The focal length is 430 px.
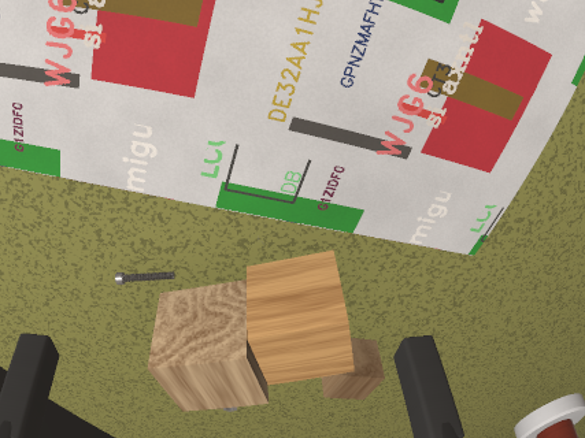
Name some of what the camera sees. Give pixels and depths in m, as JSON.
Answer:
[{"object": "block", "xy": [297, 319], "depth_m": 0.178}, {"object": "book", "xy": [285, 39], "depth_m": 0.110}, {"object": "cube", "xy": [206, 349], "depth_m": 0.184}, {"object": "bolt", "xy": [143, 277], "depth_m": 0.200}]

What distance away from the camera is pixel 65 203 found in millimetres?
173

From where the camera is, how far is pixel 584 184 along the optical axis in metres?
0.195

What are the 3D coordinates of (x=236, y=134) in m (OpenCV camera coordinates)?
(-0.017, -0.025, 0.127)

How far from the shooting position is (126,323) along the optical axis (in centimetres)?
23.0

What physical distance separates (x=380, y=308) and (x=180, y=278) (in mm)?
111

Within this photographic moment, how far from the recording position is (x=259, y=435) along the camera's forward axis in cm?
34.5

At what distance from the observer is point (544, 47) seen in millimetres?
116

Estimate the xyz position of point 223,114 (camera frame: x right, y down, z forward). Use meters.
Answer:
(-0.020, -0.031, 0.123)

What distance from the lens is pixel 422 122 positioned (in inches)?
5.13

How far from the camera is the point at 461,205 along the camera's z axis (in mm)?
154

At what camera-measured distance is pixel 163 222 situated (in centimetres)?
18.5
